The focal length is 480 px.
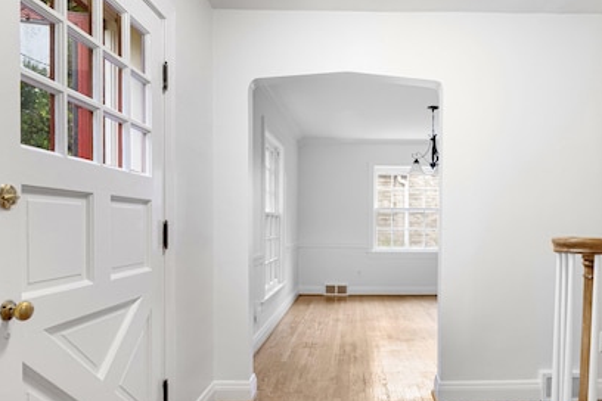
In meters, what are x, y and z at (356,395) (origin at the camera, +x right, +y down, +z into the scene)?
(0.37, 1.28, 3.05)

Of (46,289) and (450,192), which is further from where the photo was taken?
(450,192)

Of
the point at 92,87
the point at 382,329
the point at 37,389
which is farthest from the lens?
the point at 382,329

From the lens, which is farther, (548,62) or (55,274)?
(548,62)

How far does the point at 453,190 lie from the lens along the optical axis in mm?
2917

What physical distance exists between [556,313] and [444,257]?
3.63 ft

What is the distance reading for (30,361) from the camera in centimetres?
139

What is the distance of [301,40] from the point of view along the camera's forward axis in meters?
3.04

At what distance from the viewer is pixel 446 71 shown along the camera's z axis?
294 centimetres

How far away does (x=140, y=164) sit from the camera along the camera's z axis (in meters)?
2.13

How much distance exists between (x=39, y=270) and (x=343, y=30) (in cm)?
225

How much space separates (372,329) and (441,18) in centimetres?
331

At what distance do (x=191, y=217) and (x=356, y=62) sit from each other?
4.53 ft

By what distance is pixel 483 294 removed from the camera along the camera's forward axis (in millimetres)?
2889

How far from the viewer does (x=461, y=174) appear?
2919 mm

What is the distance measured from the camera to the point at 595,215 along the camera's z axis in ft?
9.22

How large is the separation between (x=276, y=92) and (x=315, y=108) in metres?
0.70

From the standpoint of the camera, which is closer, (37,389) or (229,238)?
(37,389)

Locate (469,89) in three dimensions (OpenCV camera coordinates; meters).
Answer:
(1.07, -0.71, 2.93)

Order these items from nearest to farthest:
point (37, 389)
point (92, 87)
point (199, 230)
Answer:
point (37, 389)
point (92, 87)
point (199, 230)

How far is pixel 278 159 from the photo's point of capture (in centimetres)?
610

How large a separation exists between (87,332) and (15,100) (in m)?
0.76

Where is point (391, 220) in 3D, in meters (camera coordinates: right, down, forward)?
(1.49, 0.32, 7.59)
